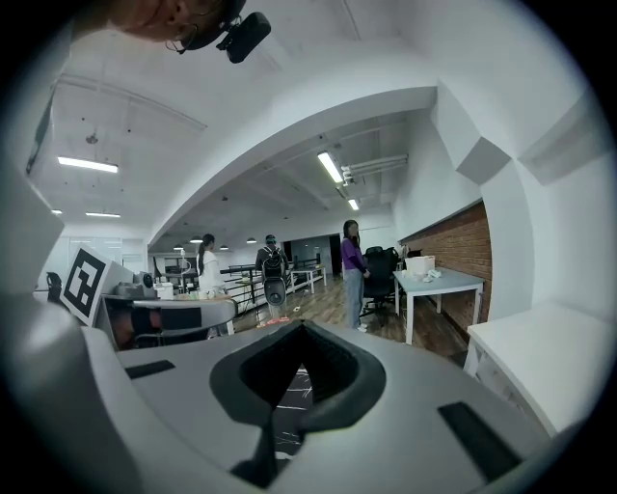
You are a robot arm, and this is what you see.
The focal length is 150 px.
[request] In this picture, how far from the camera is point (304, 133)? Reply in plain English.
[reply] Approximately 1.0 meters.
[request] Estimate the distance between the camera and point (339, 176). Reply in plain English.
[reply] It's about 2.9 meters away.
[request] What's the z-distance of point (205, 147) from the camera? Reply in plain English.
[reply] Its depth is about 1.6 meters.
[request] Report the depth value at point (414, 280). Reply in plain English.
[reply] Roughly 1.4 meters.
[request] What's the depth of point (360, 201) in this frame? Reply in plain English.
[reply] Looks like 4.9 meters.
